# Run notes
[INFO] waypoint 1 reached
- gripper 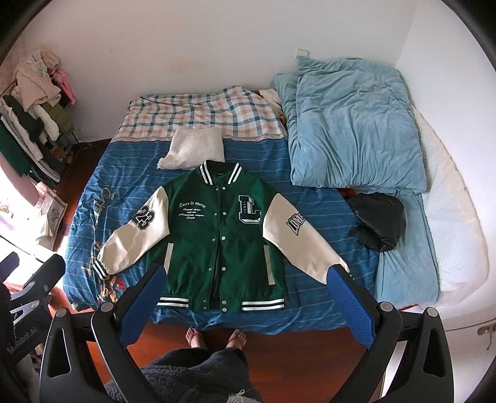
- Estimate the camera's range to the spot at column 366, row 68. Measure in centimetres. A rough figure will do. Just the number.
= 74
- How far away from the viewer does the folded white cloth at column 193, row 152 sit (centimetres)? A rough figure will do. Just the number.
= 82
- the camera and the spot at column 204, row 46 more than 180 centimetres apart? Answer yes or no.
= no
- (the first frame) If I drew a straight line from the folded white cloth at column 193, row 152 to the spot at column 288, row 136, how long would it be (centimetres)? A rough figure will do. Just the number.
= 48
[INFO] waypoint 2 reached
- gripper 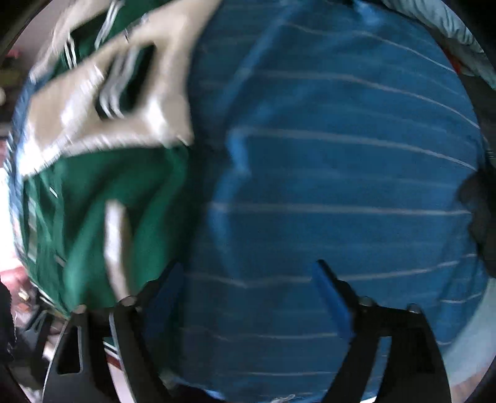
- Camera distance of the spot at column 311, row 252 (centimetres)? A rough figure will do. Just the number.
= 22
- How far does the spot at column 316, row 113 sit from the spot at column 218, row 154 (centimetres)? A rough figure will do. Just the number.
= 13
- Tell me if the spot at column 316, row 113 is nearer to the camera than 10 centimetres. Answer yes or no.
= no
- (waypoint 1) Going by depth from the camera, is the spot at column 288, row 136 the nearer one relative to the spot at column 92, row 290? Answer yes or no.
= no
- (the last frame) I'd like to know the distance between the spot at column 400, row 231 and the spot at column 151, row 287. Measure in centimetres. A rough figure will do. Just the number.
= 28
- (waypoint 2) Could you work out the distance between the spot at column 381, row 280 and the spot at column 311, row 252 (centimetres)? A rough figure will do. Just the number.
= 12
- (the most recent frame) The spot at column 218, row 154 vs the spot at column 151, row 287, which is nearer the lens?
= spot at column 151, row 287
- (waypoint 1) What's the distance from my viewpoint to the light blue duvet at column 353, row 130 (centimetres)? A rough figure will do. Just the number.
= 71
